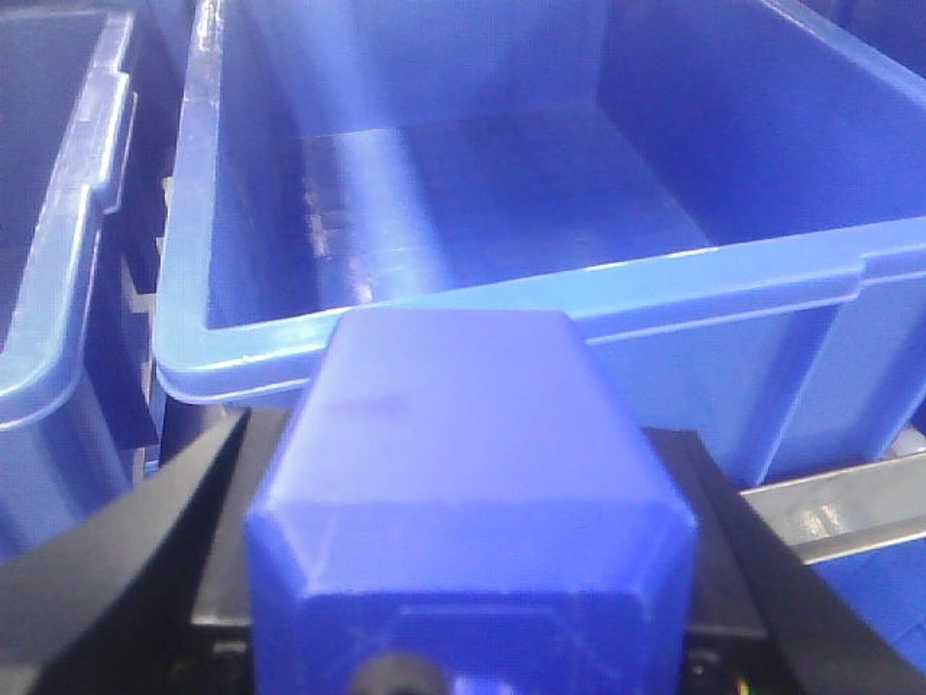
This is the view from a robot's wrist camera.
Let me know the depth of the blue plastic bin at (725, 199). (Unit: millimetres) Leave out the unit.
501
